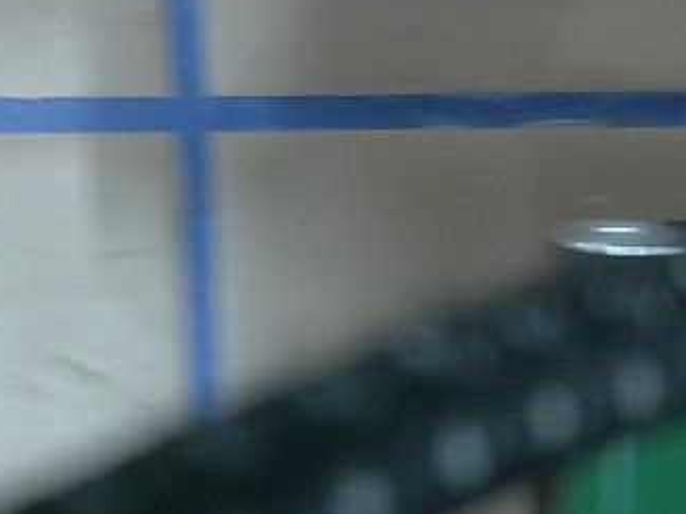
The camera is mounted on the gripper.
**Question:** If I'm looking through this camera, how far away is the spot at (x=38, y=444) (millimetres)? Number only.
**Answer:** 291

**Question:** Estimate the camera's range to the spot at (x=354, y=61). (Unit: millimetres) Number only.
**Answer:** 273

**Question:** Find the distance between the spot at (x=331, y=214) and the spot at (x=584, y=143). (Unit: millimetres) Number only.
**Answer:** 75

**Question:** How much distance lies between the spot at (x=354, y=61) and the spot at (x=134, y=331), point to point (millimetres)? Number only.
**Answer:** 101

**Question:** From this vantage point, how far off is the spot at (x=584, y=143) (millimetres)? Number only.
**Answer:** 288

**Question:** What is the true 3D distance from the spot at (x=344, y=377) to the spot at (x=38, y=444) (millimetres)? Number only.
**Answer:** 117

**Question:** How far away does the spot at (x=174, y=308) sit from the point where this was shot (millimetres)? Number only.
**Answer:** 284

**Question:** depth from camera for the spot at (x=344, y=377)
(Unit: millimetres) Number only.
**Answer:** 227

